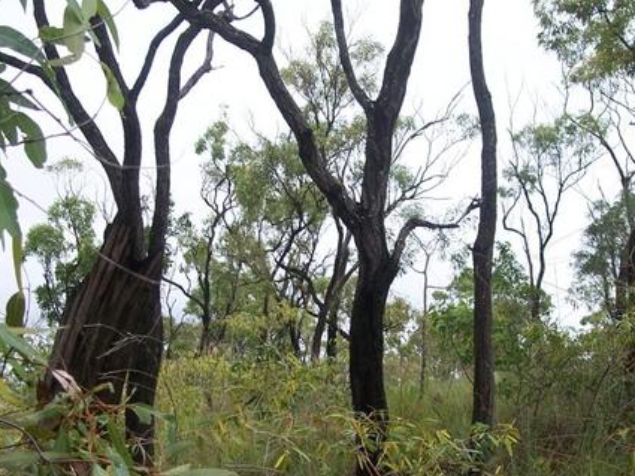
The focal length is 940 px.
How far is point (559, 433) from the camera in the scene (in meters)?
5.53

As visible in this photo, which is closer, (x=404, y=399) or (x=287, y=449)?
(x=287, y=449)

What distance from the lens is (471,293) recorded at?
7786mm

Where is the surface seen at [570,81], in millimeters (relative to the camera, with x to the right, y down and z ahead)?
(3819, -2368, 14489)

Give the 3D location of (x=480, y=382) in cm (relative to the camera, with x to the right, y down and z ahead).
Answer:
(91, 81, 521)

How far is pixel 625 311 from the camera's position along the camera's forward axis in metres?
5.88

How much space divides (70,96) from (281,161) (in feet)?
39.8

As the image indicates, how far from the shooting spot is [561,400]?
19.2 feet

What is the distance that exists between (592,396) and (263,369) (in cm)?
202

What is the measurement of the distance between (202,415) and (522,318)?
11.9 feet

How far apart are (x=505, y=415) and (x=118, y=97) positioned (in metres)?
5.22

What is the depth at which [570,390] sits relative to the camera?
5.91 m

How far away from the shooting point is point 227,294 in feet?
65.5

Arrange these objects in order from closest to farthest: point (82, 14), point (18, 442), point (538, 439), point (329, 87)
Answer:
point (82, 14) → point (18, 442) → point (538, 439) → point (329, 87)

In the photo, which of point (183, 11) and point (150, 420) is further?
point (183, 11)

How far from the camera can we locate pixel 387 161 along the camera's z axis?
4687 mm

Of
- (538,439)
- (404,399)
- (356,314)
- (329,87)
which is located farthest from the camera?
(329,87)

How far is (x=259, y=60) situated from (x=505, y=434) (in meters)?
2.30

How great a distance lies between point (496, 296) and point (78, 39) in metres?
7.74

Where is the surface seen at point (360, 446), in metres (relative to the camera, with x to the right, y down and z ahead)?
(0.16, 0.75, 3.32)

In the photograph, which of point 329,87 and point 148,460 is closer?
point 148,460

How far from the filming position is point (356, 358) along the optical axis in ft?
14.5

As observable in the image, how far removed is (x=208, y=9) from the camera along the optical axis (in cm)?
539
